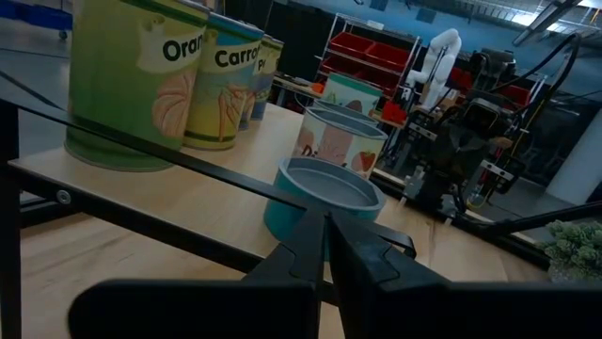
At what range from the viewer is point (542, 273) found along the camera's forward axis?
615 millimetres

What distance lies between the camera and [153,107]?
0.17 m

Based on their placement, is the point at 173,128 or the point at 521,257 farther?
the point at 521,257

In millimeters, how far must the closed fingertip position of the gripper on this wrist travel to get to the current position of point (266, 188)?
40

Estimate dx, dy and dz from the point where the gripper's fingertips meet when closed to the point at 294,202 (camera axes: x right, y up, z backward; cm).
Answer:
(-1.4, 0.6, -2.4)

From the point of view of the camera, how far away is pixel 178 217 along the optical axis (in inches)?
6.11

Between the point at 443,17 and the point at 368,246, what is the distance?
16.137 ft

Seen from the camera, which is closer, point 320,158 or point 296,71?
point 320,158

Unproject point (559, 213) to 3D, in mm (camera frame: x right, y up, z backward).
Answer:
(520, -83, -610)

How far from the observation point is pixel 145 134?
171 millimetres

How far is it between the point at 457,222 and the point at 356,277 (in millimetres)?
717

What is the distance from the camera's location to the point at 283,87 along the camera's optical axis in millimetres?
3480

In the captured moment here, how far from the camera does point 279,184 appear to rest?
161 mm

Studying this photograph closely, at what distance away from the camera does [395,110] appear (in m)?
3.02

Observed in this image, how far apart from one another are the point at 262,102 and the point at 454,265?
0.43m

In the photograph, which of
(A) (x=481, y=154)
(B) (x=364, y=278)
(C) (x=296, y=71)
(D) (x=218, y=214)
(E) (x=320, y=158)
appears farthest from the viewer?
(C) (x=296, y=71)

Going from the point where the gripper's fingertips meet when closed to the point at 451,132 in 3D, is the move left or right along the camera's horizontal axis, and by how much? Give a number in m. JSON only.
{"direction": "right", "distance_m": 0.226}

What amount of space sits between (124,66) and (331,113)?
0.15 m

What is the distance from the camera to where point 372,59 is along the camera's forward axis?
3.83 metres

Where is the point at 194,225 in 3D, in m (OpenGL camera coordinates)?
(-0.055, -0.027, -0.153)

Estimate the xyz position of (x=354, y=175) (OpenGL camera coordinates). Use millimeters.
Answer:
(34, -2, -201)

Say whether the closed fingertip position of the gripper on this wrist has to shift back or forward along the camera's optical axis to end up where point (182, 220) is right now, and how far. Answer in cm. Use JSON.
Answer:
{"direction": "forward", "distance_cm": 4.4}

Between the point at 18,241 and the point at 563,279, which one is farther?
the point at 563,279

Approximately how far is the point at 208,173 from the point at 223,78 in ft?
0.39

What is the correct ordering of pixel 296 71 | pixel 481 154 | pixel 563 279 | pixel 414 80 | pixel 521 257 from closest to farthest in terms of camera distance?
pixel 481 154 < pixel 563 279 < pixel 521 257 < pixel 414 80 < pixel 296 71

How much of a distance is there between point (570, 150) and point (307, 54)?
3750 millimetres

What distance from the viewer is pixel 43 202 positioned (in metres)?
0.32
